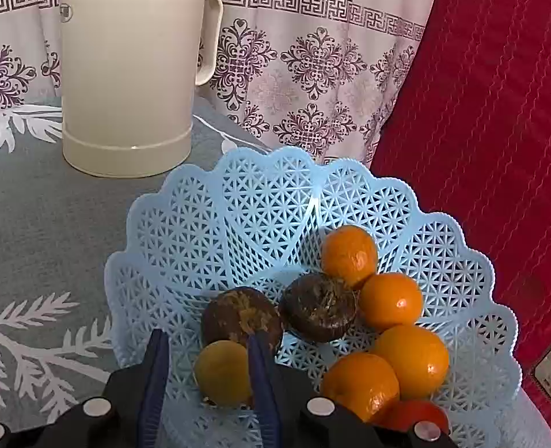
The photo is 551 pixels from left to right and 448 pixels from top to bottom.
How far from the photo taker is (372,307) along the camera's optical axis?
0.190 metres

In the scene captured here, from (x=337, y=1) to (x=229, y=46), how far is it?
0.874ft

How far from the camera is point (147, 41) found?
22.4cm

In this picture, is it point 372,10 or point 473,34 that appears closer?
point 372,10

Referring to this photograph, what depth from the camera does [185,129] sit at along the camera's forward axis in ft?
0.996

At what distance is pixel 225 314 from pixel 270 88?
2.000 feet

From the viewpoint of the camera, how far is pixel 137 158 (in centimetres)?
27.2

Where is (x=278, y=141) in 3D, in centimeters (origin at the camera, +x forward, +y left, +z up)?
(75.2, -1.0, 17.8)

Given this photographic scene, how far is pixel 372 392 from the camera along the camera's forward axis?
0.136m

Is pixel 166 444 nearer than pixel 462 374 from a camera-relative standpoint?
Yes

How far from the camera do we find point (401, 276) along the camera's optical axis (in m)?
0.197

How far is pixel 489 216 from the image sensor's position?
793 mm

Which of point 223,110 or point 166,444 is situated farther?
point 223,110

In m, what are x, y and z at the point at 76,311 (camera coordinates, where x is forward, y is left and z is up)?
(0.165, 0.106, -0.047)

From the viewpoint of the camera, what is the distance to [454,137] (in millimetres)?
855

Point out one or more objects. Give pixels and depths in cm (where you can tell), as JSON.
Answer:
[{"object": "red fruit", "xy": [417, 417]}, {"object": "light-blue lattice basket", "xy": [238, 221], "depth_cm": 22.4}, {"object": "yellow-green fruit", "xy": [224, 380], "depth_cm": 12.8}, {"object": "cream thermos", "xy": [129, 49], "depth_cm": 22.1}]

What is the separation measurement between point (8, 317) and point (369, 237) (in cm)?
21.7

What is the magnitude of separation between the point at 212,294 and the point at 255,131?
594 millimetres
